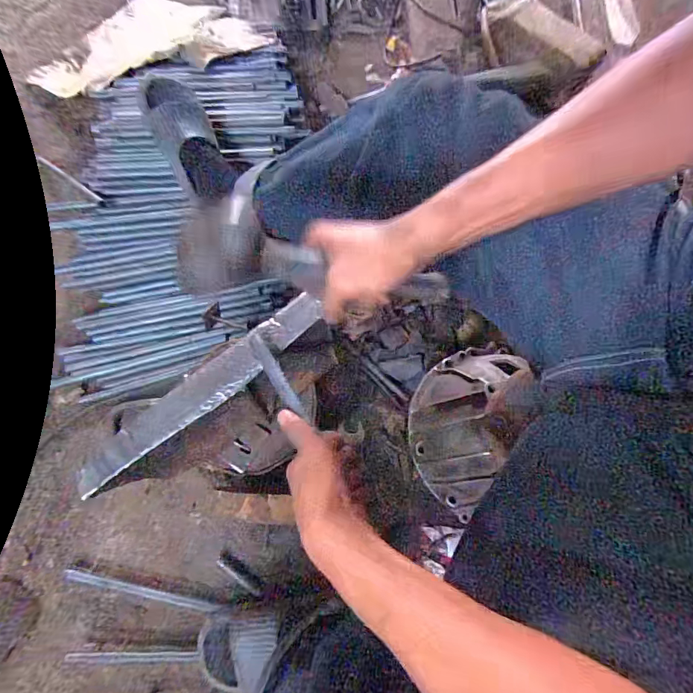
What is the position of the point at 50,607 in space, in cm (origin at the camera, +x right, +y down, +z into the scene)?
(-45.4, 40.1, 64.6)

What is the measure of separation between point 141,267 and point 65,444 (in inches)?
13.79

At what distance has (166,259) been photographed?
0.824 meters

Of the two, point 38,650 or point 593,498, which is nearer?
point 593,498

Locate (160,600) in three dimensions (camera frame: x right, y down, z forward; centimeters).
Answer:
(-29.0, 39.5, 65.6)

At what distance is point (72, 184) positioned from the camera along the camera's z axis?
0.863m

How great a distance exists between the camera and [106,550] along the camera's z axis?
0.685 meters

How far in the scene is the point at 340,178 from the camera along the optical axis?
713 mm

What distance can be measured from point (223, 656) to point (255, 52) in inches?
48.23

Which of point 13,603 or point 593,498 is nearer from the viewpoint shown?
point 593,498

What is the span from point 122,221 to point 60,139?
331mm

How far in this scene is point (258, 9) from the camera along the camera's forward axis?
42.87 inches

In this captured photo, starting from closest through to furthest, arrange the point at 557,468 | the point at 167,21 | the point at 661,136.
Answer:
the point at 661,136 → the point at 557,468 → the point at 167,21

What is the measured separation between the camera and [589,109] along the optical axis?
0.276 meters

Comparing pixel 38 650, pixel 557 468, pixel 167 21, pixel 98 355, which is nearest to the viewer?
pixel 557 468

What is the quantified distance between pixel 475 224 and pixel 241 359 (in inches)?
10.55

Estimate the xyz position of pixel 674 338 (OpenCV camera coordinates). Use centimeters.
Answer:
(23.4, -0.6, 30.0)

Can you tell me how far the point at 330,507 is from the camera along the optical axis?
1.030ft

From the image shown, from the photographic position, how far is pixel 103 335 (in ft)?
2.622

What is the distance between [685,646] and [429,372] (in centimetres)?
58.8

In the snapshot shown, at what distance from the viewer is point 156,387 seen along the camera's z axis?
77.9 centimetres

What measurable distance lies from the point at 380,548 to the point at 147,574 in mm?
560

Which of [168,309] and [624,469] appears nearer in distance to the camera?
[624,469]
